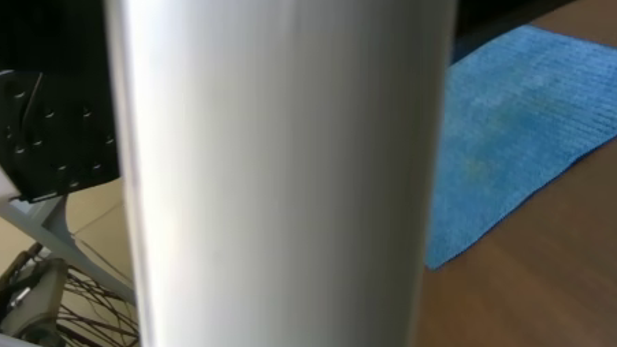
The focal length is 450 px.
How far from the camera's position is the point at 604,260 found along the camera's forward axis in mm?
378

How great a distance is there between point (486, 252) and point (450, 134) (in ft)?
0.597

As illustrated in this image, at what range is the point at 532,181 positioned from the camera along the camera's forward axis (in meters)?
0.463

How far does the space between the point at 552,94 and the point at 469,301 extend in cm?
26.1

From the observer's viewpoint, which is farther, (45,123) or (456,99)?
(456,99)

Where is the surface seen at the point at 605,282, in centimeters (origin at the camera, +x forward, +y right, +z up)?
(36.7, 23.1, -8.6)

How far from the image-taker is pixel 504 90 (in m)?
0.573

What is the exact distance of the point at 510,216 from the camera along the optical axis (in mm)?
452

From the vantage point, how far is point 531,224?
0.435 meters

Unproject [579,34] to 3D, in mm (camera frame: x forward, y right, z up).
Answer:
(565, 317, 163)

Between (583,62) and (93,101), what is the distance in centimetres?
53.4

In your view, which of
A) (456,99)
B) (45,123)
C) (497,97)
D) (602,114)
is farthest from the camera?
(456,99)

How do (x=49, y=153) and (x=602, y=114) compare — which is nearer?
(x=49, y=153)

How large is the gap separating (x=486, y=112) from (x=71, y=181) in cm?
49.4

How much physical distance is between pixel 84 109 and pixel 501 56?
57.0 centimetres

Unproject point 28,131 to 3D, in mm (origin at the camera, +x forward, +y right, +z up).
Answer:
(183, -121, 18)

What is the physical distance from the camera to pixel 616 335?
1.111ft

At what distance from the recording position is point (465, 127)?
22.34 inches

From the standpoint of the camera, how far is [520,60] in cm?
59.3

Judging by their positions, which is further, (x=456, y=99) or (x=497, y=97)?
(x=456, y=99)

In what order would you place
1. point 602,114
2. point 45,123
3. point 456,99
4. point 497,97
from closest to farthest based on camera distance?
point 45,123 < point 602,114 < point 497,97 < point 456,99

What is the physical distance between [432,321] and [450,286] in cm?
3.9

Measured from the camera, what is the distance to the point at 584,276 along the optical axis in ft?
1.242
